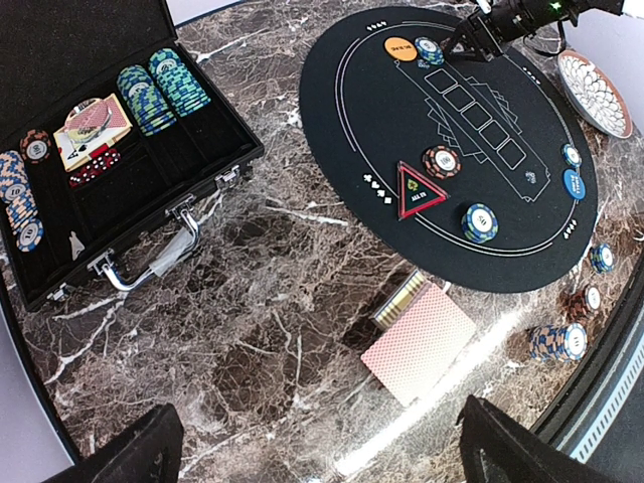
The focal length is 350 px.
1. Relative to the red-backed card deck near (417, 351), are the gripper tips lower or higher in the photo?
lower
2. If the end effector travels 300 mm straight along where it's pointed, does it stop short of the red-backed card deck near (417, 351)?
nope
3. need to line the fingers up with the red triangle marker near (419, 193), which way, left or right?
right
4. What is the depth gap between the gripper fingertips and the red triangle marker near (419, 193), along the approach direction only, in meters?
about 0.294 m
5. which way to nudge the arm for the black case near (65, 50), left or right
left
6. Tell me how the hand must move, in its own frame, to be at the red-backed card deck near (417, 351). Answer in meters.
0.089 m to the right; 0.118 m down; 0.161 m forward
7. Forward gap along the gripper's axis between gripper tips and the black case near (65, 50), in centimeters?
about 28.4 cm
